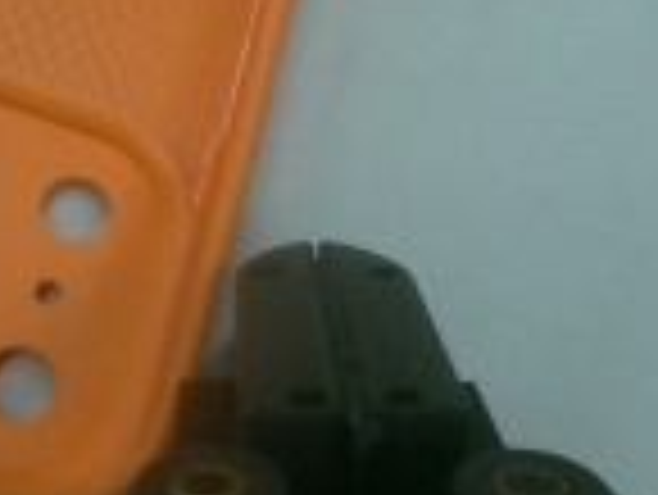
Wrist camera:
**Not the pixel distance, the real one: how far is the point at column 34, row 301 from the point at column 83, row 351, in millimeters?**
8 millimeters.

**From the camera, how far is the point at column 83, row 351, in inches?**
3.9 inches.

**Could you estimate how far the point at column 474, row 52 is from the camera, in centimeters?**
13.9 centimeters.

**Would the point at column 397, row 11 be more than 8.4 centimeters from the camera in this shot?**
Yes.

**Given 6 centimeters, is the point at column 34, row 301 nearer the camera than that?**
No.

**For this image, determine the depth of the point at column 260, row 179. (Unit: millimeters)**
120 millimeters.

